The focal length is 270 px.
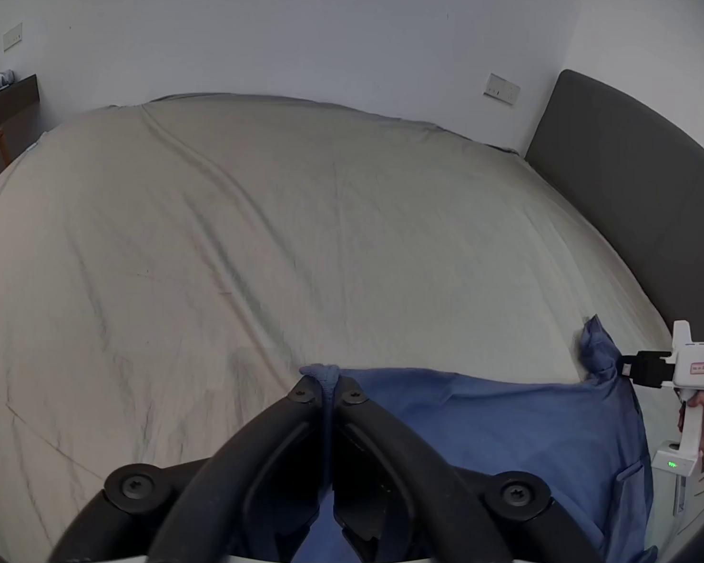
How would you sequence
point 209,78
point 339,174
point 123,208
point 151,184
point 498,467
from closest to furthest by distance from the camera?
point 498,467 → point 123,208 → point 151,184 → point 339,174 → point 209,78

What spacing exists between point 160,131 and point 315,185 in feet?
1.52

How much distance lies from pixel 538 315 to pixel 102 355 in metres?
0.56

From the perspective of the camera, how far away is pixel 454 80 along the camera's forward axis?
2.612 ft

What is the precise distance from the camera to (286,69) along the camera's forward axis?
0.71 m

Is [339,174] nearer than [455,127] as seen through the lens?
Yes

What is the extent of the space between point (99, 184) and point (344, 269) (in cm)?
47.9

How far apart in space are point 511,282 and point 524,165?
2.924ft

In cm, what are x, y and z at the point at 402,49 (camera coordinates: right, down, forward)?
(19.3, -79.6, 70.1)

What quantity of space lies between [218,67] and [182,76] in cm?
14.3

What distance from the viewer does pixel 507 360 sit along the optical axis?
298 mm

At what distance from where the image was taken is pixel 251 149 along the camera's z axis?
491mm

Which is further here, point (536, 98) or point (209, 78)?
point (536, 98)

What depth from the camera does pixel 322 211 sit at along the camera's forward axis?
1.311 ft

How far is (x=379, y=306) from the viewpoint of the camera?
309 mm

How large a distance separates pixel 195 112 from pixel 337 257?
0.69 meters

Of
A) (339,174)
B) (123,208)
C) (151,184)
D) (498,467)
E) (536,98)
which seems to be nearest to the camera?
(498,467)

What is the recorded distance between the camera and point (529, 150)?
3.250 feet

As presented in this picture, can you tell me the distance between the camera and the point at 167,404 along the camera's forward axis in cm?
18.3

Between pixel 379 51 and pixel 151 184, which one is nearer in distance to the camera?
pixel 151 184

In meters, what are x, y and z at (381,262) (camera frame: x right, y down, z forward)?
(0.039, -0.025, 0.356)

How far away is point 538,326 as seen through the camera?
13.73 inches

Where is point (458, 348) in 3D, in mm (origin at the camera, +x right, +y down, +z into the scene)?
(124, 79, 296)
